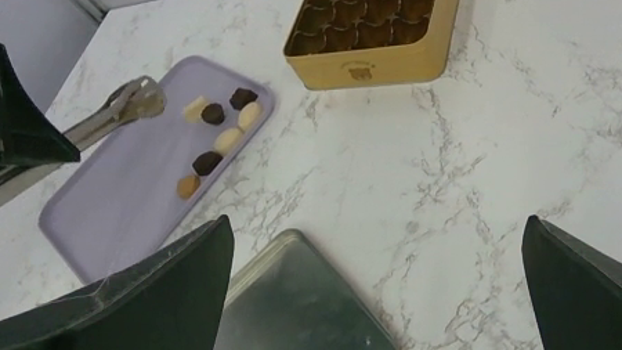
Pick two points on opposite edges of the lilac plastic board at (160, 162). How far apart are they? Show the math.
Physical size ≈ 31.1 cm
Edges: (67, 263), (241, 76)
Size in the image = √((241 - 67)² + (263 - 76)²) = 255 px
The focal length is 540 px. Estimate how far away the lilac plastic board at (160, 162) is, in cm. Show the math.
Depth = focal length × physical size / size in the image = 540 × 31.1 / 255 = 65.9 cm
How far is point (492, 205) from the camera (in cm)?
48.3
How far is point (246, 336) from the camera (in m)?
0.500
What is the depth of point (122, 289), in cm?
9.5
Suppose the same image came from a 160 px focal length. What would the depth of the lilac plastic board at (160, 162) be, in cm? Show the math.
Depth = focal length × physical size / size in the image = 160 × 31.1 / 255 = 19.5 cm
